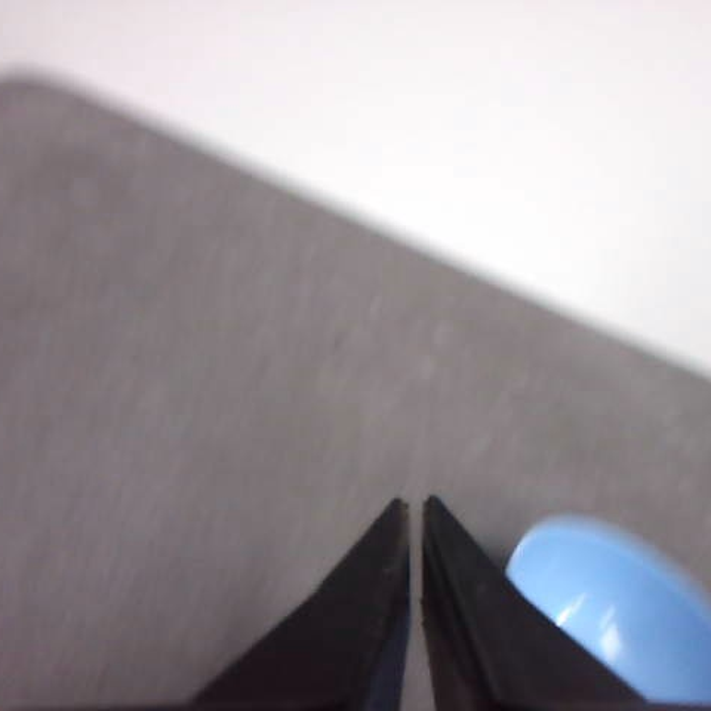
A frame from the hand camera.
What planar move lines the claw up with the blue bowl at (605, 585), no forward motion?
Right by 0.099 metres, then down by 0.169 metres

How far forward must the end effector still travel before its fingertips draw even with the blue bowl?
Around 0.189 metres

